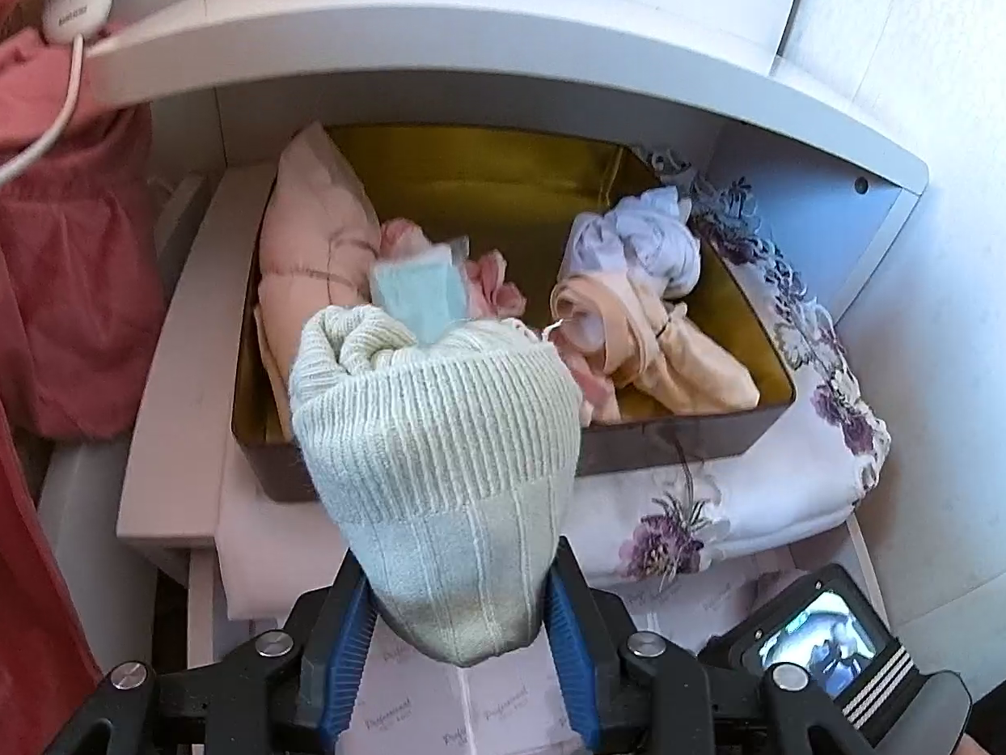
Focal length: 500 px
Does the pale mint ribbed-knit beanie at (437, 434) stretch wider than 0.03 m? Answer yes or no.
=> yes
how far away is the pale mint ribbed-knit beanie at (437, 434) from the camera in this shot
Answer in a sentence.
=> From the lens, the pale mint ribbed-knit beanie at (437, 434) is about 0.083 m away.
